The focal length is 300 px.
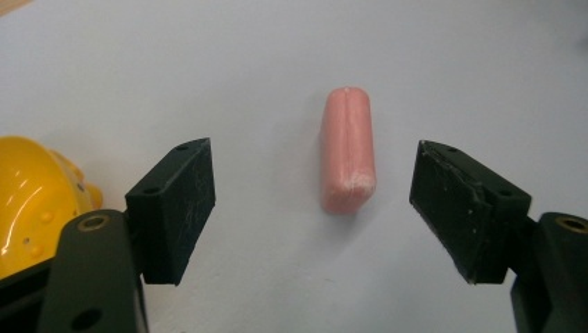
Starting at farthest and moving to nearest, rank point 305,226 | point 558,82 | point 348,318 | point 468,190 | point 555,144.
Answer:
point 558,82
point 555,144
point 305,226
point 348,318
point 468,190

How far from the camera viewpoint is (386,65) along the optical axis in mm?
277

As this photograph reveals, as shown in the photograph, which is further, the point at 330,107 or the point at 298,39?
the point at 298,39

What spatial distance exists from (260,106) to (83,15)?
209 millimetres

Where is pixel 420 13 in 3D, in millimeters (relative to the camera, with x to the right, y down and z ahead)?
(128, -155, 301)

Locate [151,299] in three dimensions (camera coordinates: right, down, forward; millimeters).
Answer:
(-94, 87, 198)

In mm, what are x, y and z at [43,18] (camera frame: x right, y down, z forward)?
(-246, -146, 294)

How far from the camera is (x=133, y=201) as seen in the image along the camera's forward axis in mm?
73

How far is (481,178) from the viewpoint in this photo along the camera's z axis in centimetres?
8.0

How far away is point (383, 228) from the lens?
0.720 feet

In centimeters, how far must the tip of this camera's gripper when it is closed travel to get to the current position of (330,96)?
10.8

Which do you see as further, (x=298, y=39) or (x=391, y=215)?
(x=298, y=39)

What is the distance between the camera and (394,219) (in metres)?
0.22

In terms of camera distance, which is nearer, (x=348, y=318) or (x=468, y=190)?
(x=468, y=190)

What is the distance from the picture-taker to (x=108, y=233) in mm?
68

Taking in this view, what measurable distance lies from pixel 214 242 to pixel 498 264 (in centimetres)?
17.7

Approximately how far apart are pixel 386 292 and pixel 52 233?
0.728 feet

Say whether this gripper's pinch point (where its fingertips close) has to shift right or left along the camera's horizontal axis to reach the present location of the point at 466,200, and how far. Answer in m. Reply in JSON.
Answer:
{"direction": "right", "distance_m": 0.036}

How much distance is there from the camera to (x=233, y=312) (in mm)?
196

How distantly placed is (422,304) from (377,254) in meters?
0.04

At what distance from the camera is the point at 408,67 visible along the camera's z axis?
0.28 m

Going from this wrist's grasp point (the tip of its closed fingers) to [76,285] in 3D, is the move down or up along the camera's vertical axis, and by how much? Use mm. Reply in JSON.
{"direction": "down", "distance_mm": 20}

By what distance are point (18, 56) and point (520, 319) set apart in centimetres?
39.2

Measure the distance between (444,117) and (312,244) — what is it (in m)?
0.16

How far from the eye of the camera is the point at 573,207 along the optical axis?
229 mm

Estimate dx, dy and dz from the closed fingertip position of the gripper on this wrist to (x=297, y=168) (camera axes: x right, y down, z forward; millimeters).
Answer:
(-7, -1, 125)

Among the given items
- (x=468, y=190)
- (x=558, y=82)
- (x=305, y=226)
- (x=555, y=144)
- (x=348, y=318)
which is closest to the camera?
(x=468, y=190)
